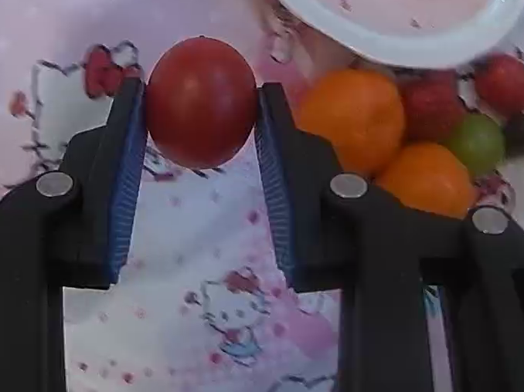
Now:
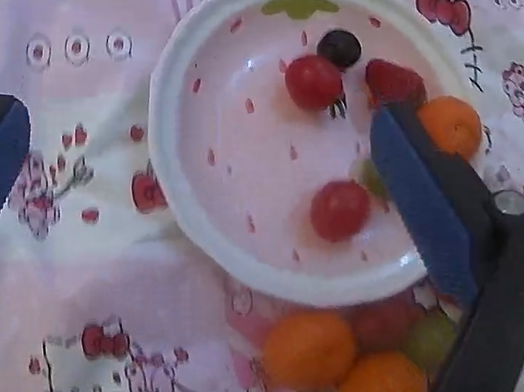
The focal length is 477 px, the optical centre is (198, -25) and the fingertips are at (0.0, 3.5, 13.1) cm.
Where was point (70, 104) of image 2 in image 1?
out of view
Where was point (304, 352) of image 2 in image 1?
[349, 116]
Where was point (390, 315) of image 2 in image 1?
[443, 96]
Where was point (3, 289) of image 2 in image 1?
out of view
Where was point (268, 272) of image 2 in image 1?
[317, 7]
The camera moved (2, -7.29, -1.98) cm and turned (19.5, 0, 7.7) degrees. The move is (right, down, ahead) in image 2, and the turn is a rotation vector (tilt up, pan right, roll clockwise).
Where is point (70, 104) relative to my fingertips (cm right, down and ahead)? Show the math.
In image 1: out of view, so can't triangulate
Depth ~ 24.2 cm
Right of the camera ~ -6.9 cm
Down from the camera ~ 6.9 cm
Offset = (right, down, depth) - fingertips = (-6.9, 6.9, 24.2) - (0.0, 3.5, 13.1) = (-6.9, 3.4, 11.1) cm
Would the fingertips close on that exact spot? no
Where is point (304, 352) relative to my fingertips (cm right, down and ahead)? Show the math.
In image 1: (349, 116)
Lens distortion: too large to triangulate
Depth ~ 15.9 cm
Right of the camera ~ 4.7 cm
Down from the camera ~ 16.9 cm
Offset = (right, down, depth) - fingertips = (4.7, 16.9, 15.9) - (0.0, 3.5, 13.1) = (4.7, 13.4, 2.8) cm
Would the fingertips close on that exact spot? no
